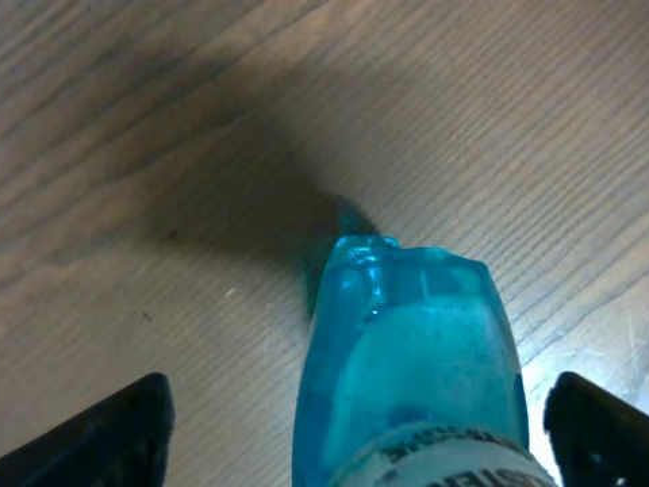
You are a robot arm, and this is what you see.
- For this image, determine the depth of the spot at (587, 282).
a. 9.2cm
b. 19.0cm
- b. 19.0cm
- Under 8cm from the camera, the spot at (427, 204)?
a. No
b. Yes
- a. No
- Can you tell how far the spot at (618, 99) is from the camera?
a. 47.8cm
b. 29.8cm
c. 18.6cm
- c. 18.6cm
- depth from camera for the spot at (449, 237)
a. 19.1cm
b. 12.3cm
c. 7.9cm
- a. 19.1cm
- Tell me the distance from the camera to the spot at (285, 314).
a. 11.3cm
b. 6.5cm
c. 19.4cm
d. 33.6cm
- c. 19.4cm
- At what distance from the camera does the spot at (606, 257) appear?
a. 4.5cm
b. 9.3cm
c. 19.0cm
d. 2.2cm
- c. 19.0cm
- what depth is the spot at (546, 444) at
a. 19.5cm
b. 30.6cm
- a. 19.5cm
